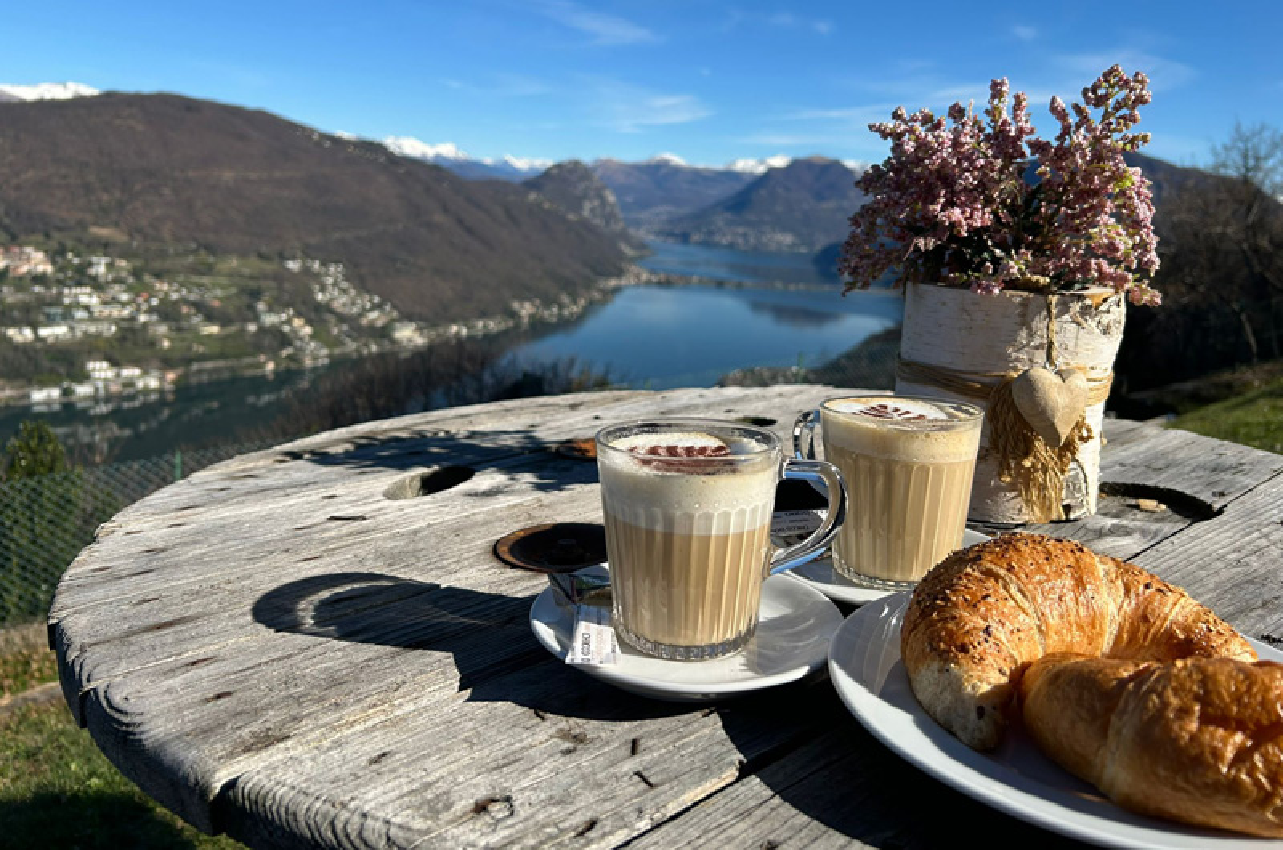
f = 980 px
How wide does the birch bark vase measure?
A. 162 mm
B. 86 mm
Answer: A
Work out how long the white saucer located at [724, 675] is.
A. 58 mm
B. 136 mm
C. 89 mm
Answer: B
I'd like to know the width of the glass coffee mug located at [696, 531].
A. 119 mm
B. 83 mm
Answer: A
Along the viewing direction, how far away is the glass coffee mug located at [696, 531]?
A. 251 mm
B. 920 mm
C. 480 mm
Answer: C
